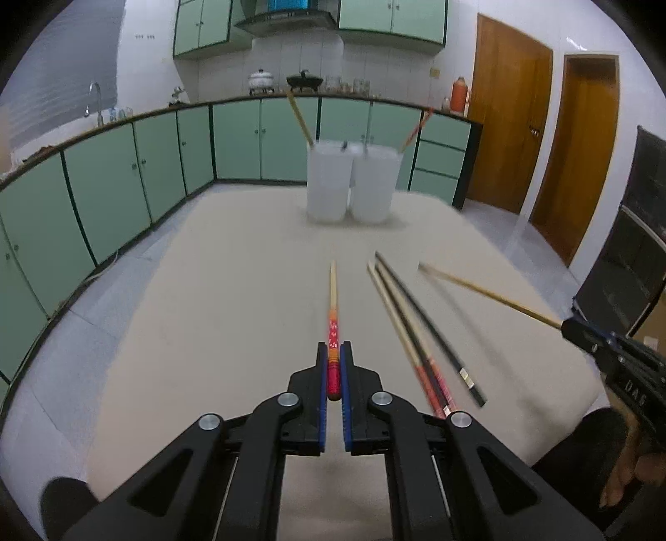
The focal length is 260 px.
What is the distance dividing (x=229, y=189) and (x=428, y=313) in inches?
81.77

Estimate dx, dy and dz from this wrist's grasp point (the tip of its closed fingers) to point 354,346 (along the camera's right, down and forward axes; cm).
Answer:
(2.1, 2.4, 10.4)

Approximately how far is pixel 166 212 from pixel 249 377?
188.7 centimetres

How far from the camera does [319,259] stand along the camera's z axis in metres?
0.335

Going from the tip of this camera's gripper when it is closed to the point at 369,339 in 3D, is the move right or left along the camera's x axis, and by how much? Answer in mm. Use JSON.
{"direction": "right", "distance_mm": 36}

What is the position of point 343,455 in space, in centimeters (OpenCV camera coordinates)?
(0.8, 12.6, 15.7)

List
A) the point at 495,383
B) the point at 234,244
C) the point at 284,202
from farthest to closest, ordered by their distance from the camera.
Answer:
the point at 284,202, the point at 234,244, the point at 495,383

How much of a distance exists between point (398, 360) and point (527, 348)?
177 mm

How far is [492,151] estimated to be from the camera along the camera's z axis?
1.883 m

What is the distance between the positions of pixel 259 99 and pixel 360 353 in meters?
2.041

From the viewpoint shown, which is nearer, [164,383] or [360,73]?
[164,383]

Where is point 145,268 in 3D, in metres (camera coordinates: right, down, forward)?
(-0.985, -0.080, 1.081)

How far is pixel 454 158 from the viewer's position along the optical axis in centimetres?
159.1

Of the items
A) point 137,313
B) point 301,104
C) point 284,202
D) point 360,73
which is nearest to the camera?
point 137,313

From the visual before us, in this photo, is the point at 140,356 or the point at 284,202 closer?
the point at 140,356

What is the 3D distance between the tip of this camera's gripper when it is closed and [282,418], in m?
0.063

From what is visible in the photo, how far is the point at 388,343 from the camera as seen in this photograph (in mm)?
240

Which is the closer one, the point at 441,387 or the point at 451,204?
the point at 441,387

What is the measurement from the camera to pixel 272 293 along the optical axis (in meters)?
0.281

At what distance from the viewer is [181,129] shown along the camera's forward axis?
1.362 m

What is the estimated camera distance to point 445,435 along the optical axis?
6.2 centimetres

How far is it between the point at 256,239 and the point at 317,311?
6.64 inches

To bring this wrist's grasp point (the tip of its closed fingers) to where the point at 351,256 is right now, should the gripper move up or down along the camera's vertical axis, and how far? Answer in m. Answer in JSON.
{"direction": "up", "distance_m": 0.072}

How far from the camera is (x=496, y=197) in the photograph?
2.171 meters

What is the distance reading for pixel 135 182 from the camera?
3.607 ft

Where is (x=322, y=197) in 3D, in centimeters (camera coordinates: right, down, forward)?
(-1.6, -13.7, 39.5)

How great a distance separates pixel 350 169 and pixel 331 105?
62.49 inches
